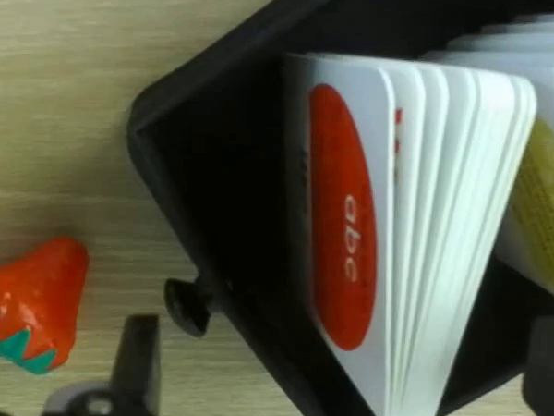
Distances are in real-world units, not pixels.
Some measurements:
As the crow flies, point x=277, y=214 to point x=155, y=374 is 14.6 cm.
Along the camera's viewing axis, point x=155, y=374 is 13.2 cm out.
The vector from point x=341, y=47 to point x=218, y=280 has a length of 10.4 cm.
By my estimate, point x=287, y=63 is 24.5 cm from the camera.
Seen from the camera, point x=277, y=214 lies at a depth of 27.3 cm.
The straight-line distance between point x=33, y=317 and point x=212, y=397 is 9.8 cm.
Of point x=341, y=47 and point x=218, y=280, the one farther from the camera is point x=341, y=47.
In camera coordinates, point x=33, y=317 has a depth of 22.9 cm.
